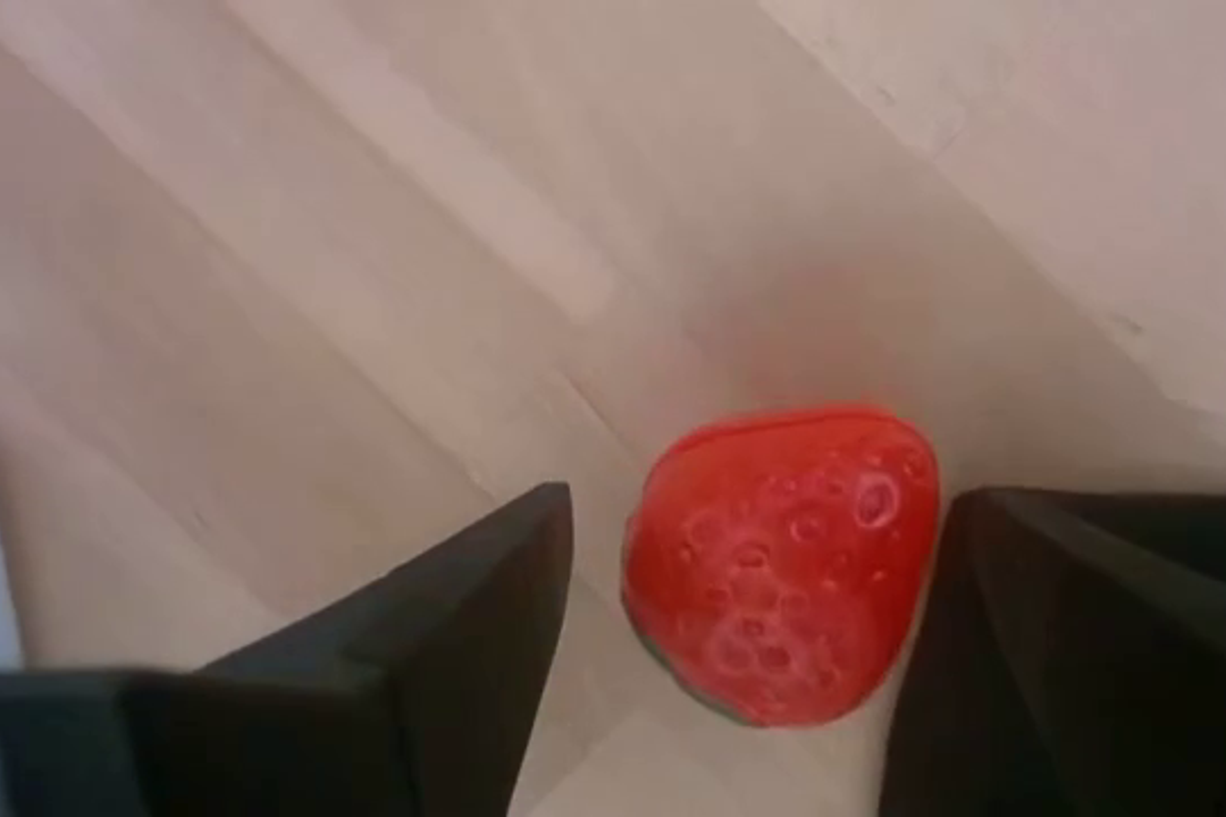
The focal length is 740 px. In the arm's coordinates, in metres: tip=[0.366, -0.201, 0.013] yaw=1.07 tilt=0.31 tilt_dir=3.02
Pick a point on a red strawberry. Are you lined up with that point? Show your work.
Red strawberry: pixel (779, 559)
Going straight down, the gripper lands at: (783, 527)
Gap right in the image ≈ 0.000 m
Gap up in the image ≈ -0.001 m
Image right, in the arm's axes = (cos(yaw), sin(yaw)) = (cos(1.07), sin(1.07)) = (0.480, 0.877)
Image up, in the arm's axes = (-sin(yaw), cos(yaw)) = (-0.877, 0.480)
Move = gap right · image right + gap up · image up = 0.000 · (0.480, 0.877) + (-0.001) · (-0.877, 0.480) = (0.001, 0.000) m
New position = tip + move = (0.366, -0.201) + (0.001, 0.000) = (0.367, -0.201) m
Length of the move = √(0.001² + 0.000²) = 0.001 m
Lined up (within 0.02 m)? 0.001 < 0.02, so yes
